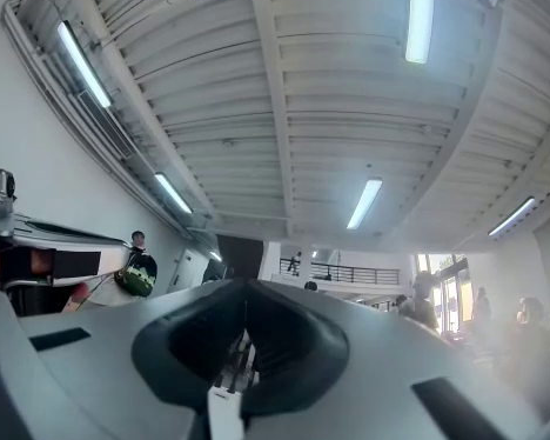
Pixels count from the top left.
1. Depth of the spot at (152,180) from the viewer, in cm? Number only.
306.1
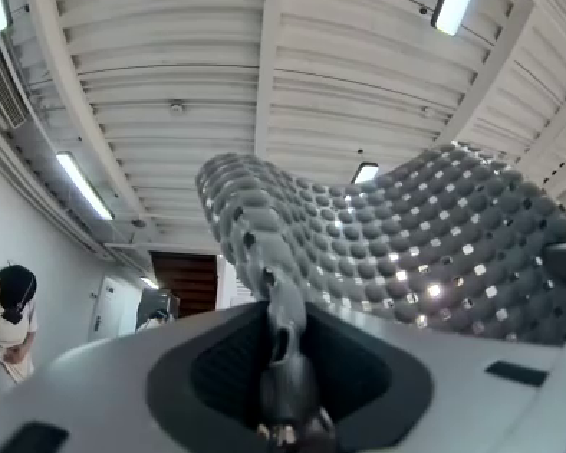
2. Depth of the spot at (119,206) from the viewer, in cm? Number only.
266.4
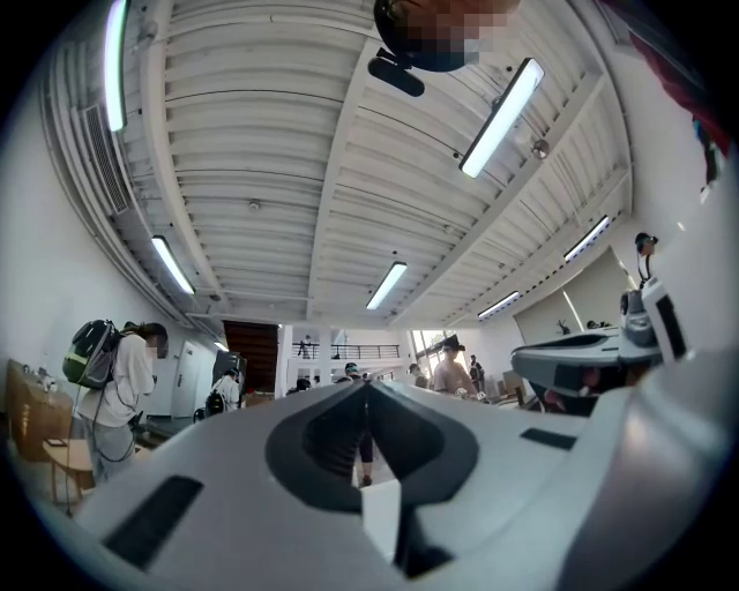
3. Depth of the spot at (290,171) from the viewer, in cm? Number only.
132.4
